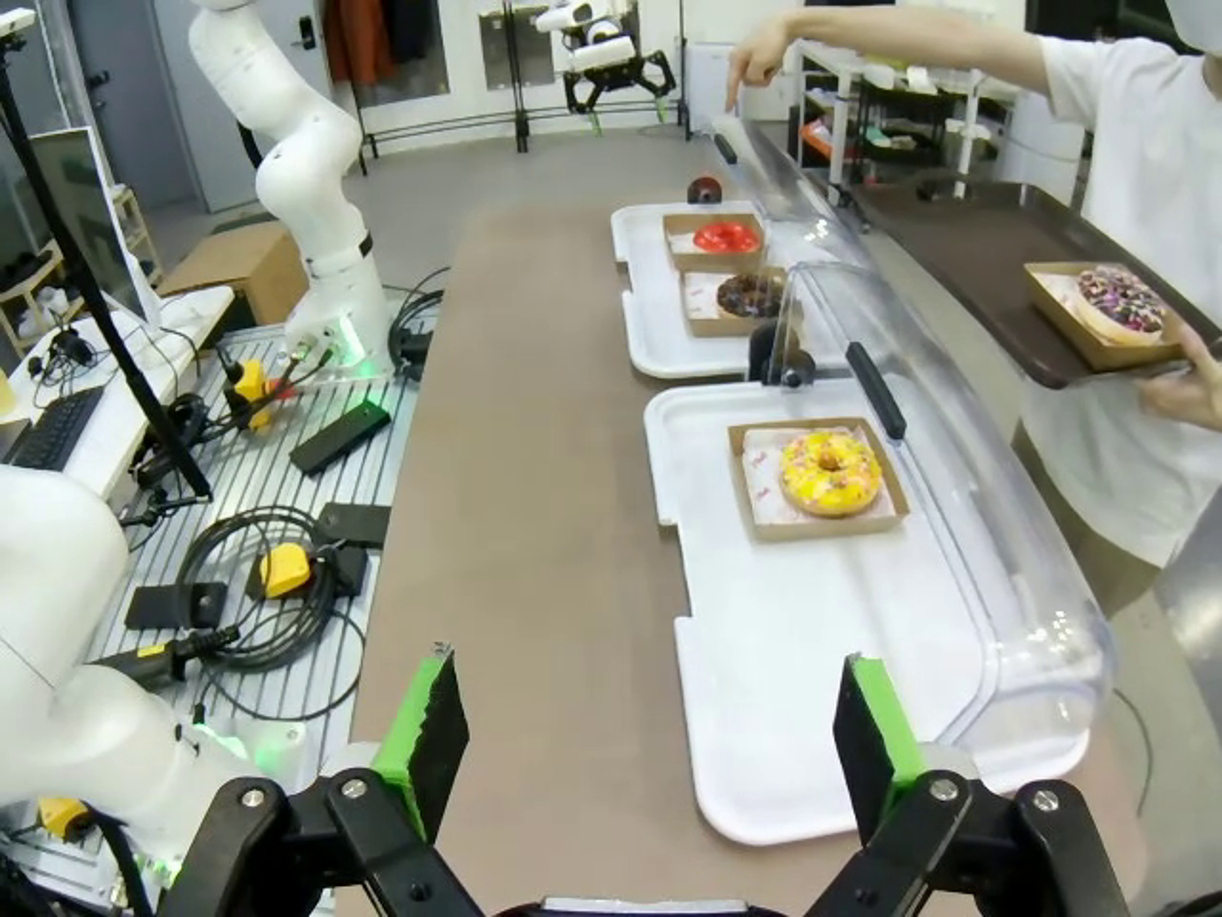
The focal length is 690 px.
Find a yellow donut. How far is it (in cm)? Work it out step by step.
Pixel: (829, 469)
Endpoints: (781, 474), (881, 474)
Size in pixels = 881 − 781 = 100 px
True size ≈ 9.3 cm
Distance = focal length × true size ÷ size in pixels = 690 × 9.3 ÷ 100 = 64.2 cm
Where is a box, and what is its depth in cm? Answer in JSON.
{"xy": [867, 524], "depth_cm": 57.9}
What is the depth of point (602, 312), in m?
0.878
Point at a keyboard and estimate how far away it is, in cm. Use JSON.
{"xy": [44, 447], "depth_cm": 87.0}
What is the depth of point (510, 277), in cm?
96.5
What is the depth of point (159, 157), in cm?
375.2
